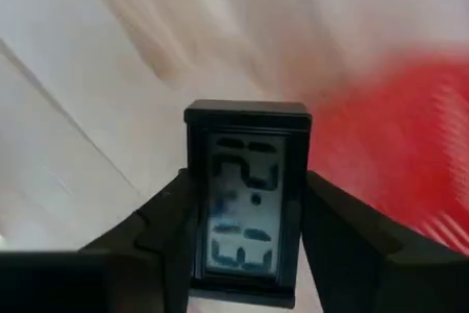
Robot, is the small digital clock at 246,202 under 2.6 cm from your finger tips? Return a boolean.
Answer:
True
